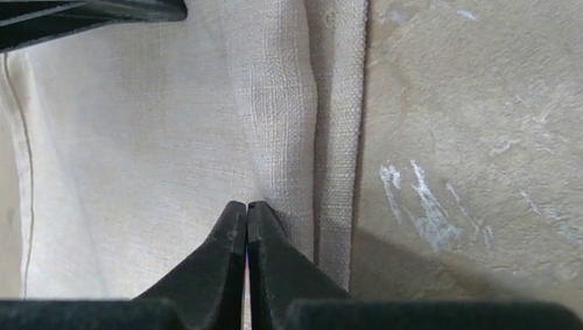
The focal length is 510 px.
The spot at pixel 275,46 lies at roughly five inches from the camera.
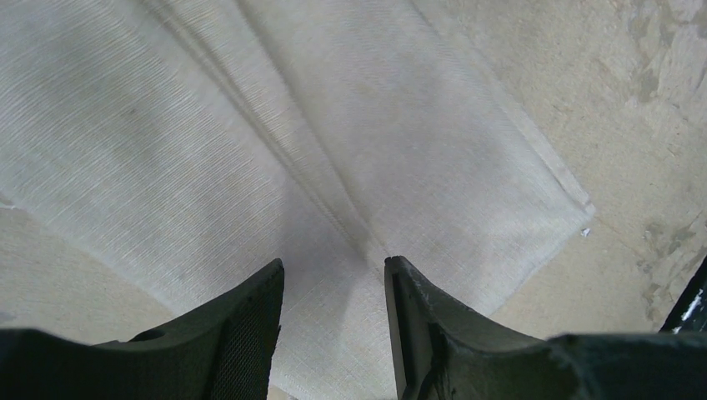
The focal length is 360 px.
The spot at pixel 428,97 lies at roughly six inches from the camera.
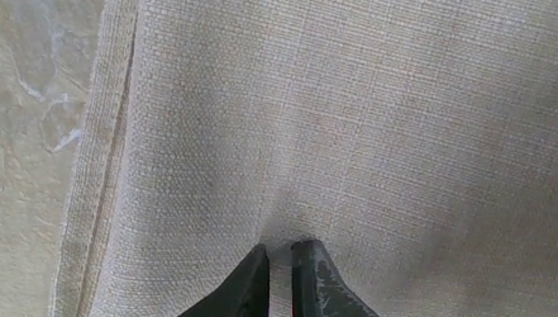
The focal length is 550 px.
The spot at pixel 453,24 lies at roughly five inches from the camera.
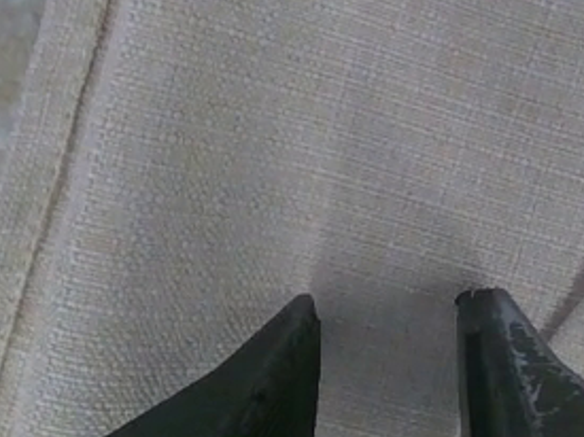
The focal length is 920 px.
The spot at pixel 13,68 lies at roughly six inches from the camera.
